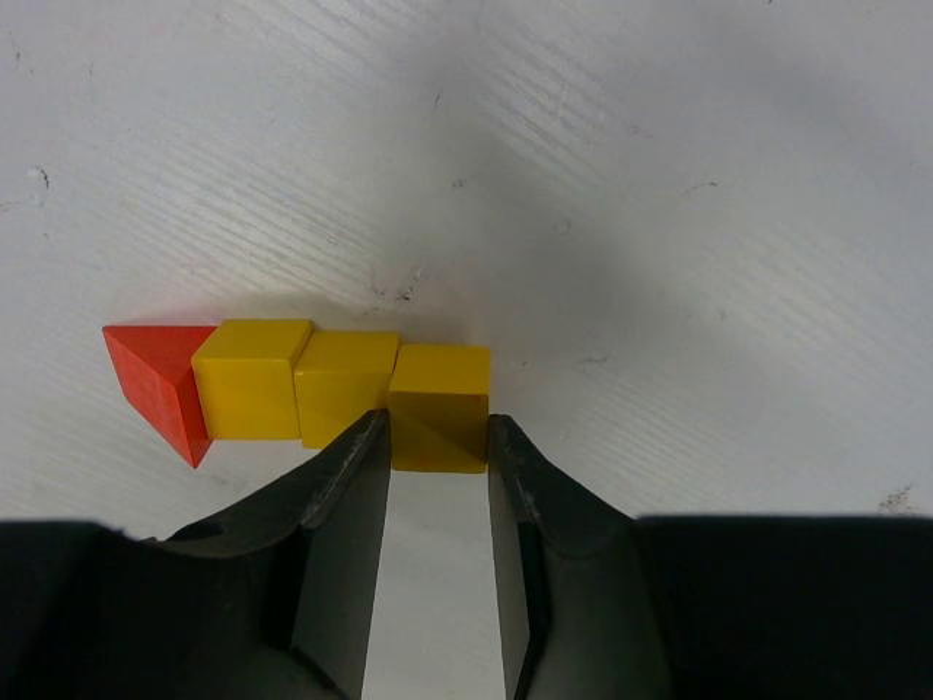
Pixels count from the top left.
[request] A tight bounding box around the yellow cube at 439,390 must grow to also include the yellow block at 244,365. Which side edge has to be pushed outward, the left or right one?
[reply] left
[request] From the camera's view, which way should the gripper move to reach the yellow block at 244,365: right or left?
[reply] left
